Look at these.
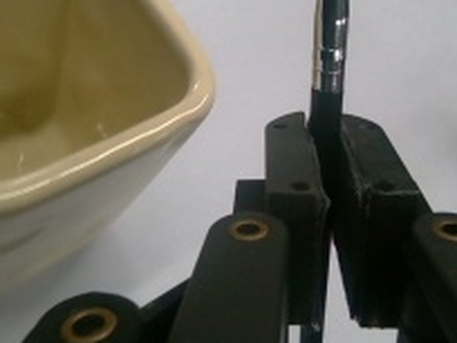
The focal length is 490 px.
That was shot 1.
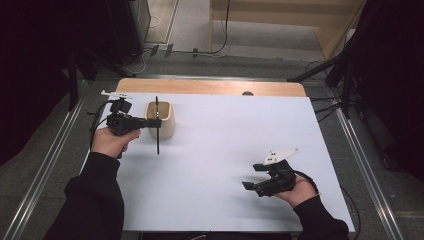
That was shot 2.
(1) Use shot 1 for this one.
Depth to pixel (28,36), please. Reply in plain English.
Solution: 7.0 inches.
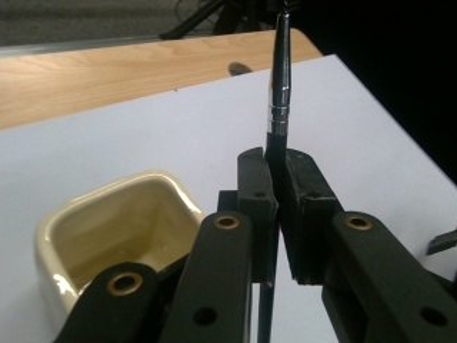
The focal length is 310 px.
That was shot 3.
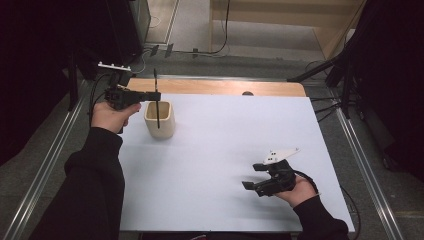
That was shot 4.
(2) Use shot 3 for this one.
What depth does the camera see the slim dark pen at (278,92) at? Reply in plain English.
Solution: I'd estimate 3.9 inches.
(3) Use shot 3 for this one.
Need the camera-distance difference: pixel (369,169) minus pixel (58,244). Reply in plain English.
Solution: Close to 12.0 inches.
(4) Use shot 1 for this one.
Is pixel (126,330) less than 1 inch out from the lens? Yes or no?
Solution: no
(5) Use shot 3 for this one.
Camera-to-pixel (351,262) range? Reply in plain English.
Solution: Its depth is about 2.5 inches.
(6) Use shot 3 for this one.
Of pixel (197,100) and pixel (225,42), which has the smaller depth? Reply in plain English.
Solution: Pixel (197,100) is nearer.
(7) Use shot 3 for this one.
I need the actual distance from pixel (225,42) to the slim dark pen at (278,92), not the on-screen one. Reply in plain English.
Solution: approx 18.6 inches
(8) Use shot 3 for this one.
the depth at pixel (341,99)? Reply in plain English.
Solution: Pixel (341,99) sits about 21.2 inches away.
